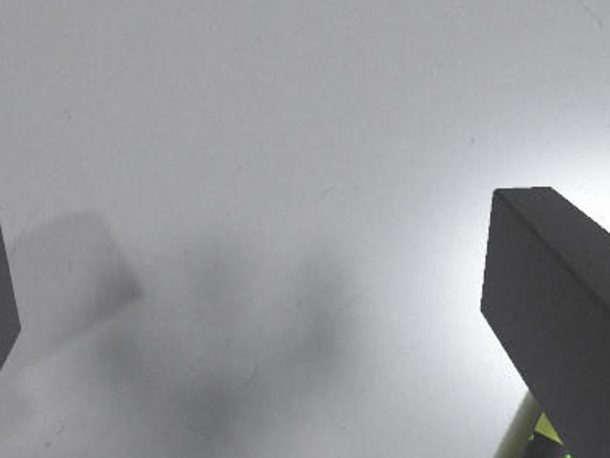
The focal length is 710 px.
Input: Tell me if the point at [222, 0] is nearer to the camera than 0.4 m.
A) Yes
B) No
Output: A) Yes
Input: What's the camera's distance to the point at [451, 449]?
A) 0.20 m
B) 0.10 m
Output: A) 0.20 m
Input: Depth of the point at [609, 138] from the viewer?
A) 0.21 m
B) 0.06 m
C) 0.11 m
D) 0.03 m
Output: A) 0.21 m
